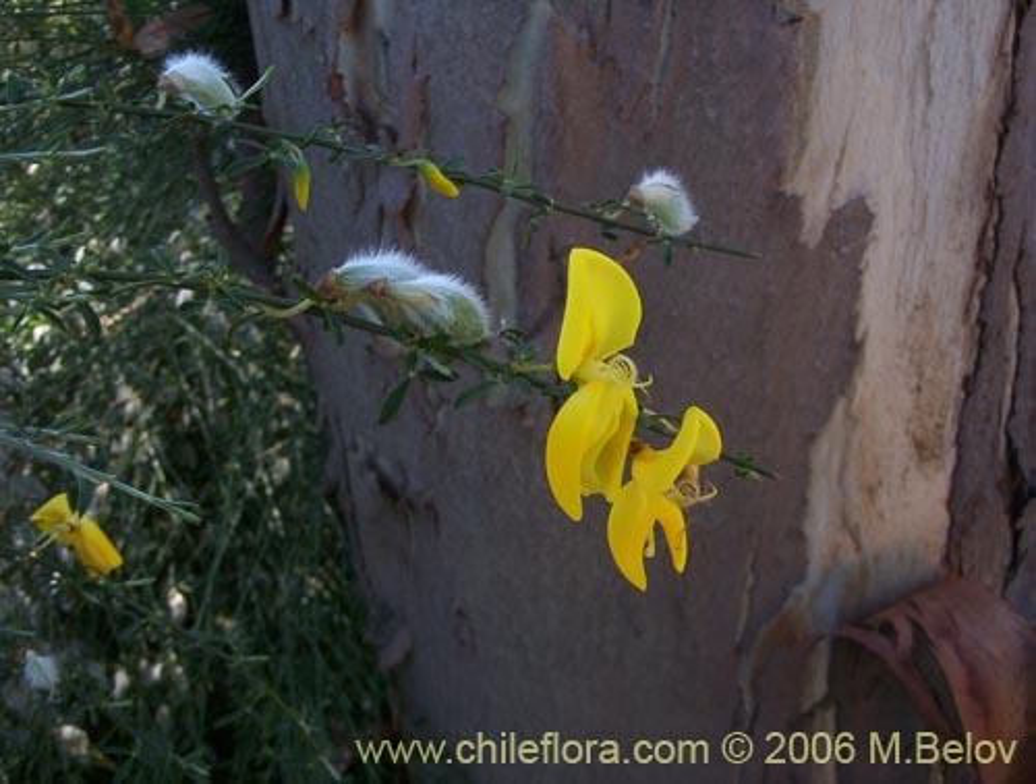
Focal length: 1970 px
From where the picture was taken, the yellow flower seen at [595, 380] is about 29.7 cm away.
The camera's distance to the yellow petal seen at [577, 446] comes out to 28.8 cm.
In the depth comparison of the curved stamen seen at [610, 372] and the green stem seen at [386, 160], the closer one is the curved stamen.
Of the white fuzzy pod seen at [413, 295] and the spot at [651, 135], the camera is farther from the spot at [651, 135].
